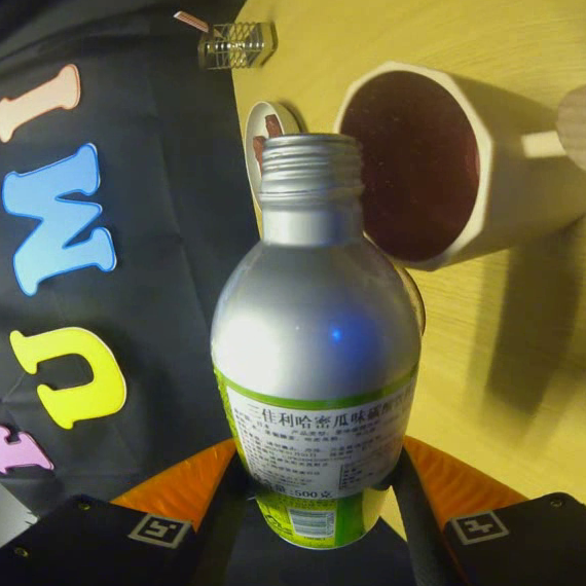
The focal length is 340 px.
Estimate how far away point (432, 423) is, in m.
0.335
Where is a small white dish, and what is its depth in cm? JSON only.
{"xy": [258, 129], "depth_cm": 45.0}
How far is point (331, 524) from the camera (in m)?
0.112
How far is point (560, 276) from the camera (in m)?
0.166
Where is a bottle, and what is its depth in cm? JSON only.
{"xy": [317, 336], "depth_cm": 7.7}
